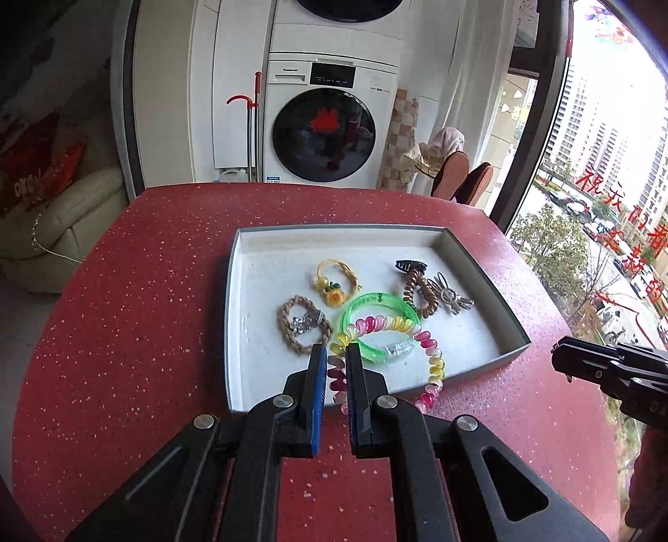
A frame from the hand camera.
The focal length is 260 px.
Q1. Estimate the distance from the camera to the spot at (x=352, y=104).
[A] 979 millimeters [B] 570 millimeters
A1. [A] 979 millimeters

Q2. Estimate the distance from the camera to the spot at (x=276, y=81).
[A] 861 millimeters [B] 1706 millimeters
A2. [A] 861 millimeters

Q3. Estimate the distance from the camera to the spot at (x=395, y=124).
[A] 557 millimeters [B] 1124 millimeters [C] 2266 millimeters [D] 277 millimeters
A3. [B] 1124 millimeters

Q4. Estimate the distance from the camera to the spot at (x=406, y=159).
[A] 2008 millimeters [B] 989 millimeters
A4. [B] 989 millimeters

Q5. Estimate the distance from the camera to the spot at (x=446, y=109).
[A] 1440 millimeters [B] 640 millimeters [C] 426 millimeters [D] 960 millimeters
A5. [D] 960 millimeters

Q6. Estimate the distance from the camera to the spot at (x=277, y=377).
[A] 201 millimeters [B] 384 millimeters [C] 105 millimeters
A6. [A] 201 millimeters

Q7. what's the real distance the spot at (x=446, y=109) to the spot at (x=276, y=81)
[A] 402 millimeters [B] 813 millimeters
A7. [B] 813 millimeters

